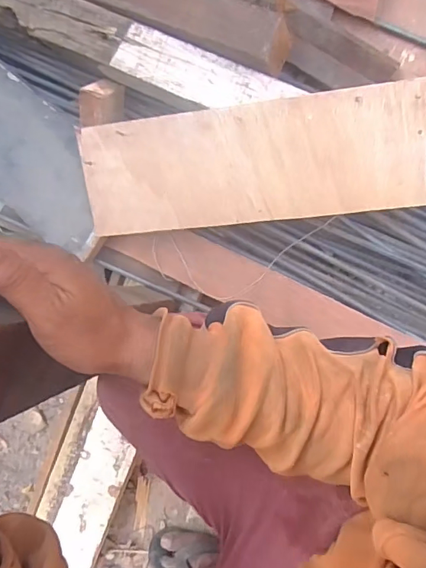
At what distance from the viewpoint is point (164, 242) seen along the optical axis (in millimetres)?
650

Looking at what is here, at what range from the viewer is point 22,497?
31.91 inches

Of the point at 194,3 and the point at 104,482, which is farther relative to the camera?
the point at 104,482

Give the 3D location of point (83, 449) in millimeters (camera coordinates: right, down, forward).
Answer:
(-198, 253, 727)

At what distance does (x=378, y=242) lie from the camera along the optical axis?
59.2cm

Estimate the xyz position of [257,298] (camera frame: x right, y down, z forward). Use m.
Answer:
(0.059, 0.019, 0.627)

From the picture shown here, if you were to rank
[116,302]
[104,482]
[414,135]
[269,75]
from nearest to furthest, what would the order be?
[116,302], [414,135], [269,75], [104,482]

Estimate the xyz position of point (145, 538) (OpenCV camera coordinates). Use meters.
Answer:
(-0.108, 0.412, 0.767)

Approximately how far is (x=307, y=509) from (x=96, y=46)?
0.572 meters

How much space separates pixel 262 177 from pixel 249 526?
1.208 ft

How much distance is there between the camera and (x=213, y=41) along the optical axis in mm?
562

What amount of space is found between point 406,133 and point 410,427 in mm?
365

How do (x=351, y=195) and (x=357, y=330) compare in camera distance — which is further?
(x=357, y=330)

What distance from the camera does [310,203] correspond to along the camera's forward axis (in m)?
0.557

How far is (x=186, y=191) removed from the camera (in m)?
0.577

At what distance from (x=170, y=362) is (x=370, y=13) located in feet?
1.800

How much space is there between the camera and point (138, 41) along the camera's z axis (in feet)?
1.926

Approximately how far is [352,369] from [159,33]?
0.481m

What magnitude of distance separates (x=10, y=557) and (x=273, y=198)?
436 millimetres

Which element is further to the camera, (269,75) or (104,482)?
(104,482)

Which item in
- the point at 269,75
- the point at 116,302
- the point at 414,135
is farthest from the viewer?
the point at 269,75

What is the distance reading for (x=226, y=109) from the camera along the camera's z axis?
21.24 inches

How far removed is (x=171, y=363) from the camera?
289 mm
